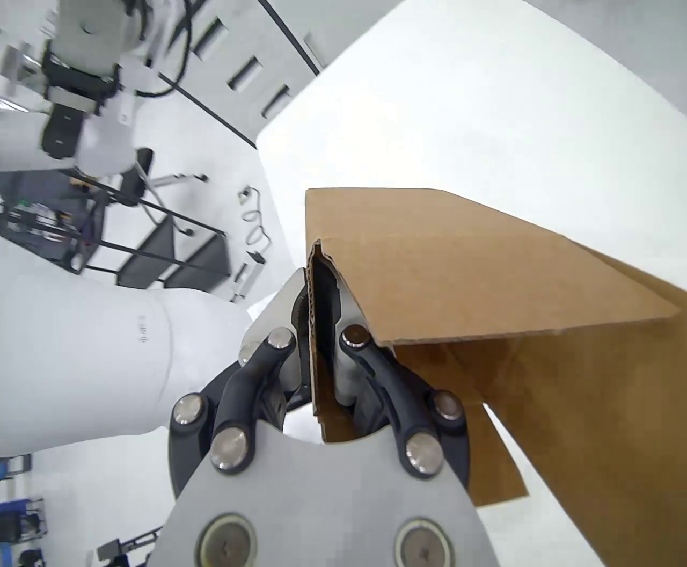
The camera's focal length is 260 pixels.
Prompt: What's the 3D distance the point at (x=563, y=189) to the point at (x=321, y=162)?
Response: around 427 millimetres

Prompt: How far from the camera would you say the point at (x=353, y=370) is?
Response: around 82 millimetres

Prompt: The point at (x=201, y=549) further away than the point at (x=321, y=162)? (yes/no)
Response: no

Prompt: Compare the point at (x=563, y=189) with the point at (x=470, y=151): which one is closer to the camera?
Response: the point at (x=563, y=189)

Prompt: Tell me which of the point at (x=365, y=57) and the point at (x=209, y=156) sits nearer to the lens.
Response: the point at (x=365, y=57)

